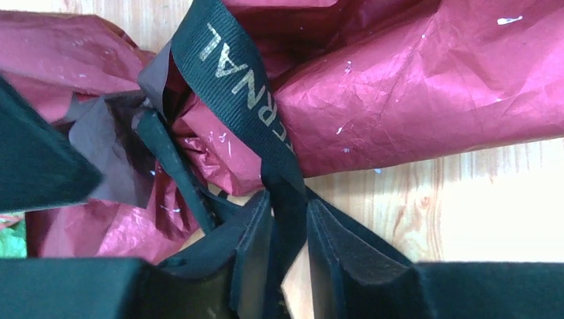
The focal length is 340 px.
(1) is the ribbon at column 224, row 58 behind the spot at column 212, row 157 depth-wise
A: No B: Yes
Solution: A
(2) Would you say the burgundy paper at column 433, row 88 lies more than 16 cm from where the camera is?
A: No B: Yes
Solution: A
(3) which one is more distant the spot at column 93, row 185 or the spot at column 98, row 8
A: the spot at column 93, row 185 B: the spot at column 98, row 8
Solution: B
